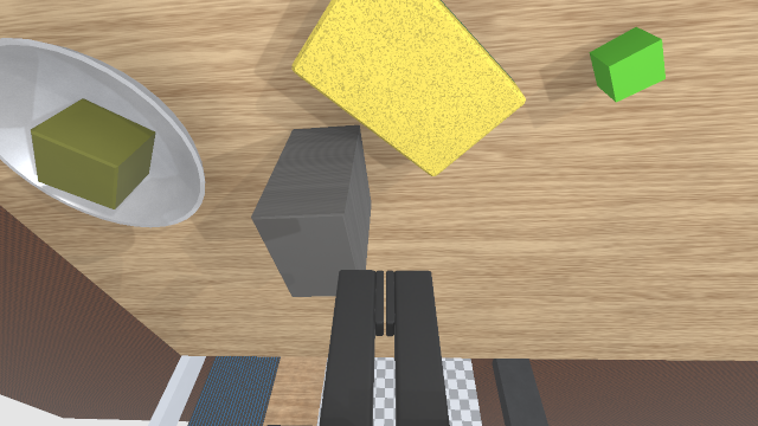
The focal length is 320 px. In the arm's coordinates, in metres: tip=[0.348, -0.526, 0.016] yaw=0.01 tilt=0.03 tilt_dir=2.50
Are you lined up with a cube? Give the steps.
Cube: pixel (92, 153)
Spot straight below the gripper: (389, 124)
Offset right in the image ≈ -0.166 m
Offset up in the image ≈ -0.011 m
Image right, in the arm's axes = (cos(yaw), sin(yaw)) = (cos(0.01), sin(0.01)) = (1.000, 0.010)
Image up, in the arm's axes = (-sin(yaw), cos(yaw)) = (-0.010, 1.000)
Move = offset right * image right + offset up * image up = -0.166 * (1.000, 0.010) + (-0.011) * (-0.010, 1.000) = (-0.166, -0.013) m
New position = tip + move = (0.348, -0.526) + (-0.166, -0.013) = (0.182, -0.539) m
Length of the move = sqrt((-0.166)^2 + (-0.013)^2) = 0.167 m
Lined up (within 0.02 m)? 0.167 >= 0.02, so no
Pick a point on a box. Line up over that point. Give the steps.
Box: pixel (316, 210)
Spot straight below the gripper: (389, 124)
Offset right in the image ≈ -0.033 m
Offset up in the image ≈ -0.016 m
Image right, in the arm's axes = (cos(yaw), sin(yaw)) = (cos(0.01), sin(0.01)) = (1.000, 0.010)
Image up, in the arm's axes = (-sin(yaw), cos(yaw)) = (-0.010, 1.000)
Move = offset right * image right + offset up * image up = -0.033 * (1.000, 0.010) + (-0.016) * (-0.010, 1.000) = (-0.033, -0.016) m
New position = tip + move = (0.348, -0.526) + (-0.033, -0.016) = (0.315, -0.542) m
Length of the move = sqrt((-0.033)^2 + (-0.016)^2) = 0.037 m
Already lined up (within 0.02 m)? 0.037 >= 0.02, so no
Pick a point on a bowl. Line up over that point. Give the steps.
Bowl: pixel (71, 81)
Spot straight below the gripper: (389, 124)
Offset right in the image ≈ -0.190 m
Offset up in the image ≈ 0.014 m
Image right, in the arm's axes = (cos(yaw), sin(yaw)) = (cos(0.01), sin(0.01)) = (1.000, 0.010)
Image up, in the arm's axes = (-sin(yaw), cos(yaw)) = (-0.010, 1.000)
Move = offset right * image right + offset up * image up = -0.190 * (1.000, 0.010) + 0.014 * (-0.010, 1.000) = (-0.190, 0.012) m
New position = tip + move = (0.348, -0.526) + (-0.190, 0.012) = (0.158, -0.514) m
Length of the move = sqrt((-0.190)^2 + 0.012^2) = 0.190 m
Already lined up (within 0.02 m)? 0.190 >= 0.02, so no
